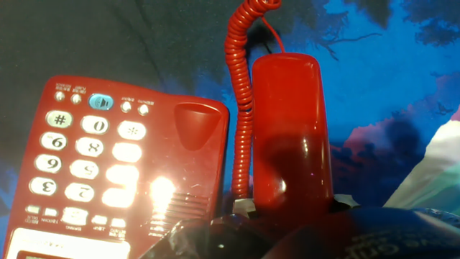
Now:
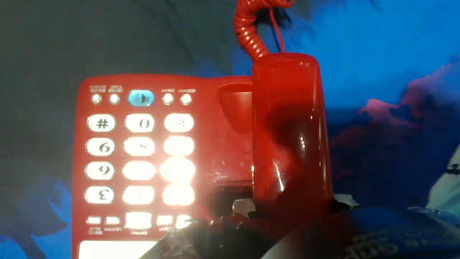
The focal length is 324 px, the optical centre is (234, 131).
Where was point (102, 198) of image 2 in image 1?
[45, 189]
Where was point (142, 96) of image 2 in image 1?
[102, 100]
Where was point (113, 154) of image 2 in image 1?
[64, 150]
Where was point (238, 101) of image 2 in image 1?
[193, 120]
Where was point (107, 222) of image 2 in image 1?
[45, 213]
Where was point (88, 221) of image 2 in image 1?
[27, 209]
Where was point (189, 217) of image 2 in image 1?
[124, 221]
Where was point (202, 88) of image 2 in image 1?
[160, 102]
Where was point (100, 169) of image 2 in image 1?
[49, 162]
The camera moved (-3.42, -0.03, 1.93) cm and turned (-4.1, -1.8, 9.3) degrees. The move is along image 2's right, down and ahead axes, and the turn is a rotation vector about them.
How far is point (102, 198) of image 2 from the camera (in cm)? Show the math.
Match in image 1: (45, 189)
Lens distortion: small
With the camera's turn undone = (45, 189) rotated by (4.1, 1.8, -9.3) degrees = (70, 193)
Shift in x = 70 − 102 = -32 px
Pixels from centre = 70 − 234 = -164 px
Depth = (focal length × move right − pixels from centre × move ahead) ÷ shift = (324 × (-3.42) − (-164) × 1.93) ÷ (-32) = (-1108.08 − (-316.52)) ÷ (-32) = -791.56 ÷ (-32) = 24.7 cm
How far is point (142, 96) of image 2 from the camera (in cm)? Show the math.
Match in image 1: (102, 100)
Lens distortion: small
With the camera's turn undone = (102, 100) rotated by (4.1, 1.8, -9.3) degrees = (108, 98)
Shift in x = 108 − 142 = -34 px
Pixels from centre = 108 − 234 = -126 px
Depth = (focal length × move right − pixels from centre × move ahead) ÷ shift = (324 × (-3.42) − (-126) × 1.93) ÷ (-34) = (-1108.08 − (-243.18)) ÷ (-34) = -864.9 ÷ (-34) = 25.4 cm
